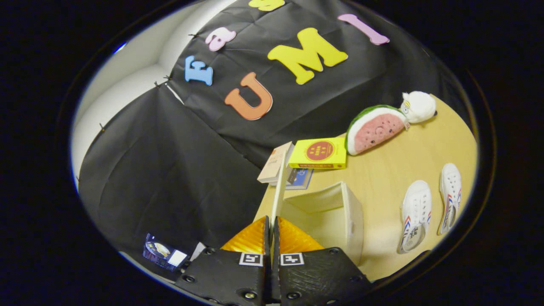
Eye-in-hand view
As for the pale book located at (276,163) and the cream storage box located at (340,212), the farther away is the pale book.
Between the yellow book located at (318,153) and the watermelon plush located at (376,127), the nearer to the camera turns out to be the watermelon plush.
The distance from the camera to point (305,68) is 0.602 m.
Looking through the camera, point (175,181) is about 0.802 m away.
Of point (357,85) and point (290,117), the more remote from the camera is point (290,117).
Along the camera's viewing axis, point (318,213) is 0.427 m out.
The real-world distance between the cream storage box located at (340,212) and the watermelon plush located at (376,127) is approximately 0.376 m.
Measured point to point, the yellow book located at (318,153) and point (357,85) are 0.497 m apart.
